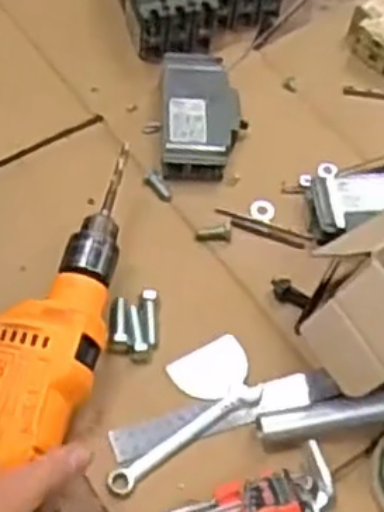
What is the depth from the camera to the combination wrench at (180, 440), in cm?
67.1
